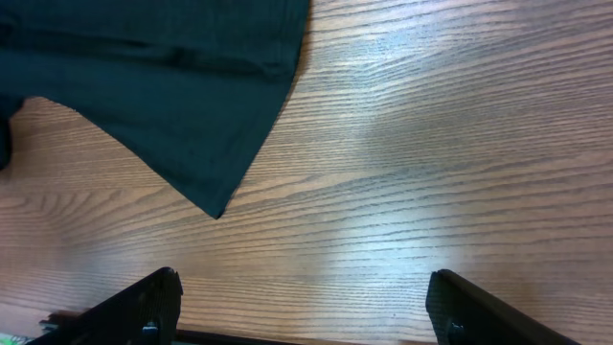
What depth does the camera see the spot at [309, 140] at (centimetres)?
I'd estimate 28.7 centimetres.

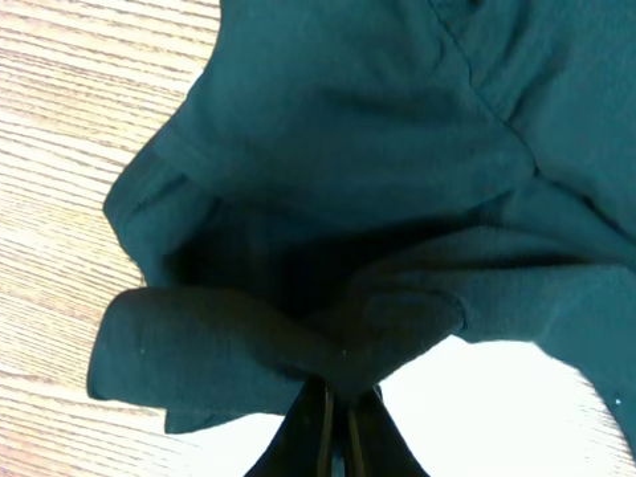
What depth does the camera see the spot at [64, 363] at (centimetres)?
I'd estimate 29.0 centimetres.

